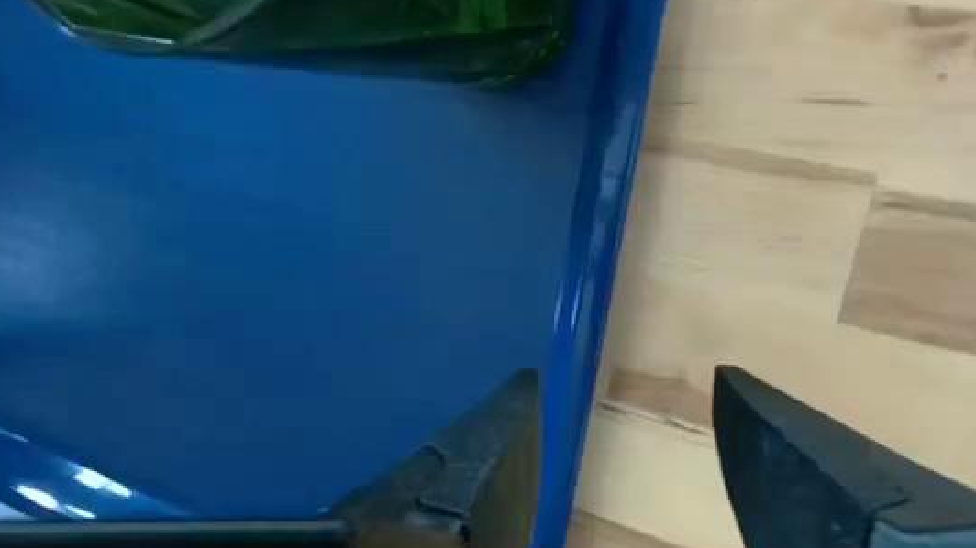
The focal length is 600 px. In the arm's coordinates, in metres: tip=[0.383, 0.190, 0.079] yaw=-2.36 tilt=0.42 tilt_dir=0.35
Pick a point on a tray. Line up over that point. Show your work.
Tray: pixel (296, 248)
Where the gripper would land: (715, 300)
Error right in the image ~ -0.169 m
Error up in the image ~ 0.010 m
Image right, in the arm's axes = (cos(yaw), sin(yaw)) = (cos(-2.36), sin(-2.36)) = (-0.710, -0.704)
Image up, in the arm's axes = (-sin(yaw), cos(yaw)) = (0.704, -0.710)
Move = error right * image right + error up * image up = -0.169 * (-0.710, -0.704) + 0.010 * (0.704, -0.710) = (0.127, 0.112) m
New position = tip + move = (0.383, 0.190) + (0.127, 0.112) = (0.510, 0.302) m
Distance to move = sqrt(0.127**2 + 0.112**2) = 0.169 m
Lined up already (within 0.02 m)? 0.169 >= 0.02, so no
